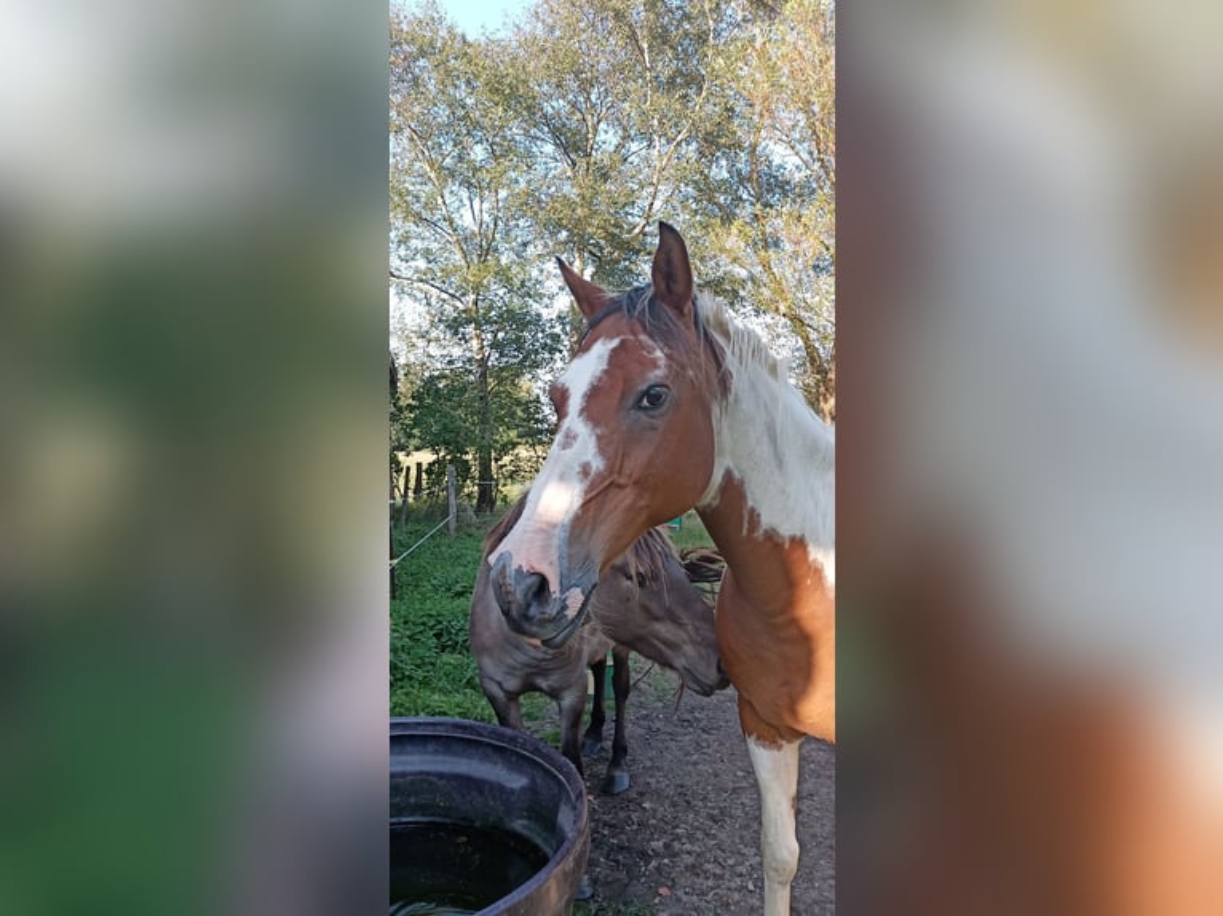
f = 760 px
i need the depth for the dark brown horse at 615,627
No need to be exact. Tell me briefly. About 2.6 meters from the camera.
